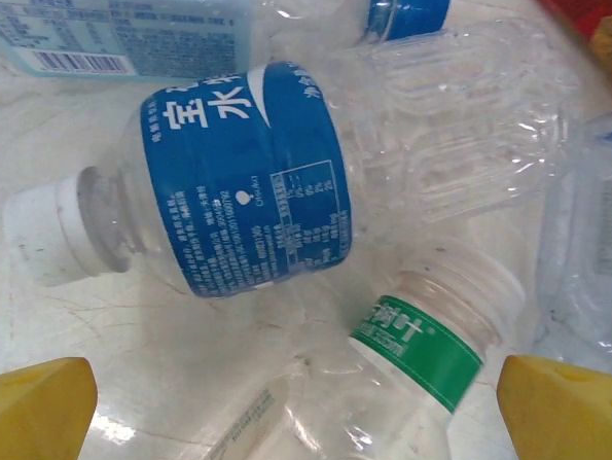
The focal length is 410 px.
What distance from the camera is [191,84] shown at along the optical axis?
107 millimetres

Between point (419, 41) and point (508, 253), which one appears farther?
point (508, 253)

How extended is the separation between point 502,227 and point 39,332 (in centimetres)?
18.7

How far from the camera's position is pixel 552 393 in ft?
0.254

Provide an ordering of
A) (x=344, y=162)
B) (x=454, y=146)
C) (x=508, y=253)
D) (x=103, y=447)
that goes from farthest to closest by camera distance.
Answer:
(x=508, y=253) → (x=103, y=447) → (x=454, y=146) → (x=344, y=162)

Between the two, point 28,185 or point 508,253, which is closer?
point 28,185

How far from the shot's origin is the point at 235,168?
0.309ft

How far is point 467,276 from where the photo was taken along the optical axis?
13.2 centimetres

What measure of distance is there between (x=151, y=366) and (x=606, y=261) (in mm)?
196

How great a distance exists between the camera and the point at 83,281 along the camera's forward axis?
5.76 inches

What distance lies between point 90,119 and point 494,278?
0.510 ft

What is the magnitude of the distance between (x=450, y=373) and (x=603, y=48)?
0.145 meters

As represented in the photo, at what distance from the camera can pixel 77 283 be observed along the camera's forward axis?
5.75 inches

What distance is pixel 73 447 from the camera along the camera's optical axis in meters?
0.084

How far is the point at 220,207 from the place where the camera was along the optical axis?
0.094 metres

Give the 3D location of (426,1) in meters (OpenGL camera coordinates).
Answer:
(0.039, 0.073, -0.129)

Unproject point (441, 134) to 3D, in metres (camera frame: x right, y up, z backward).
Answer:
(0.040, 0.028, -0.120)

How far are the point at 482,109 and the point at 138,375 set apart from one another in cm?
14.9

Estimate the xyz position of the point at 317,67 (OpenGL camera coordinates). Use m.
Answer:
(0.003, 0.044, -0.110)

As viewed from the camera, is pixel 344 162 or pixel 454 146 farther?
pixel 454 146

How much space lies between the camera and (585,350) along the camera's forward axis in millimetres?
177

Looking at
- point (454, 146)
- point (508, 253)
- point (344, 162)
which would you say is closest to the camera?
point (344, 162)

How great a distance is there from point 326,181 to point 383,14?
7.2cm
